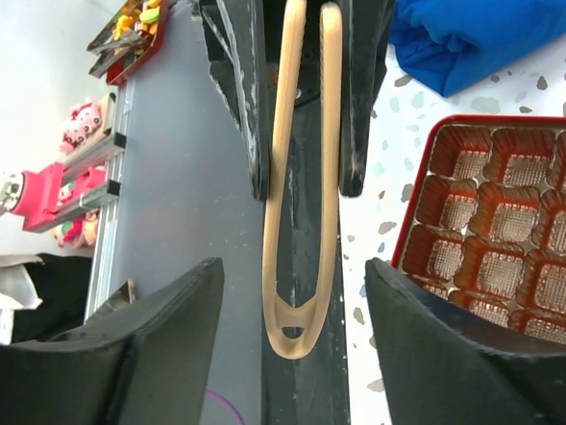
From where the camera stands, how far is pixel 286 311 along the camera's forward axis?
15.0 centimetres

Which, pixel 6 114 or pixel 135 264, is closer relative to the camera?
pixel 135 264

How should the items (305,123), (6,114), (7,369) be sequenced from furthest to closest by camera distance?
(6,114), (305,123), (7,369)

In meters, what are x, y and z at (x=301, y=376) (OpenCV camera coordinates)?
(0.020, 0.176, 0.400)

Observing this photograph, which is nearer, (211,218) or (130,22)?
(211,218)

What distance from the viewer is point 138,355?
0.075 meters

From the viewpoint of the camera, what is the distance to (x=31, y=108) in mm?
2118

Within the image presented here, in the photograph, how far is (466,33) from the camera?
284mm

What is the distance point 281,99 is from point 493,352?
77 mm

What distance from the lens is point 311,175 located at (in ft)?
1.511

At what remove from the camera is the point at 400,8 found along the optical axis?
14.46 inches

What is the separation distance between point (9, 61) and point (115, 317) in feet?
8.488

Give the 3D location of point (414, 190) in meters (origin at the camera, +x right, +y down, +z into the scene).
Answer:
(0.108, -0.018, 0.308)

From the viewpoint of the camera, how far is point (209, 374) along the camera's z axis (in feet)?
1.611

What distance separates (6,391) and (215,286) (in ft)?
0.323

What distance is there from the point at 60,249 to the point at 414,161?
2.099 metres

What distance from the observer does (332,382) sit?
376 millimetres

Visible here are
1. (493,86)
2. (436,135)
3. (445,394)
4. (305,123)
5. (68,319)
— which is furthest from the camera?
(68,319)

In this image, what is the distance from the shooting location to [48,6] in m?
2.230

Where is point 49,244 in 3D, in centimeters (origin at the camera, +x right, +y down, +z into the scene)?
(-119.0, 16.4, 194.8)

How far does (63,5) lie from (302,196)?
2.557m

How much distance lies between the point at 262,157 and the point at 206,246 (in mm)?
474

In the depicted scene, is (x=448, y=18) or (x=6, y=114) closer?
(x=448, y=18)
